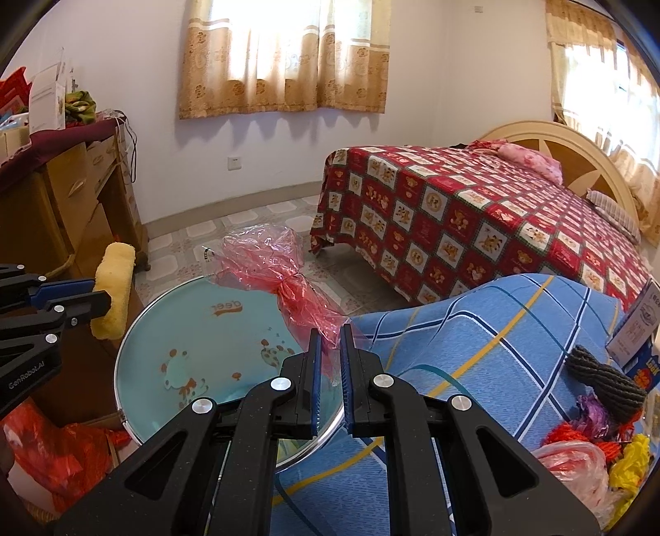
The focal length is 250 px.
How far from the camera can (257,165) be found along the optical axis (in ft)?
5.238

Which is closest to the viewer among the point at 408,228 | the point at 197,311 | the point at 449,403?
the point at 449,403

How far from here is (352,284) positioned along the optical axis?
1.179 metres

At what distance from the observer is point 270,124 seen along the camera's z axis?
1467 mm

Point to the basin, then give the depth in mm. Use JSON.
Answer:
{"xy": [198, 330], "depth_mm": 286}

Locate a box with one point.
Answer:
[637, 330]

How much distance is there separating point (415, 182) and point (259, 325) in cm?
61.9

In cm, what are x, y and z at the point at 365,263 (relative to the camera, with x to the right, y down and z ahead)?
(20.0, -3.5, 129.8)

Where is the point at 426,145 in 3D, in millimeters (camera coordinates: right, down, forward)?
(1115, -1397, 2442)

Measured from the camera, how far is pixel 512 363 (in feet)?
0.588

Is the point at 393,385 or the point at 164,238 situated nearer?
the point at 393,385

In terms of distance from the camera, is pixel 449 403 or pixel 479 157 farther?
pixel 479 157

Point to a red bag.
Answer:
(50, 454)

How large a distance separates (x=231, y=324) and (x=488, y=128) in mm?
2801

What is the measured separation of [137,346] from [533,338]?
41.9 cm

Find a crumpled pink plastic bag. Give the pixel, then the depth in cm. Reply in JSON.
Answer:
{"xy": [264, 264], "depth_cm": 16.0}

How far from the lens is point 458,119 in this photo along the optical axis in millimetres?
2120

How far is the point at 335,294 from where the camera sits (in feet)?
3.685

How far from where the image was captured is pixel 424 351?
22.7 centimetres

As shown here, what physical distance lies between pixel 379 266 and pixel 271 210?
105.4cm

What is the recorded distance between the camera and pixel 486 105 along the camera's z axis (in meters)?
1.785

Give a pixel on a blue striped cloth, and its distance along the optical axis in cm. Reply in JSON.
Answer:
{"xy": [474, 342], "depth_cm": 19.9}
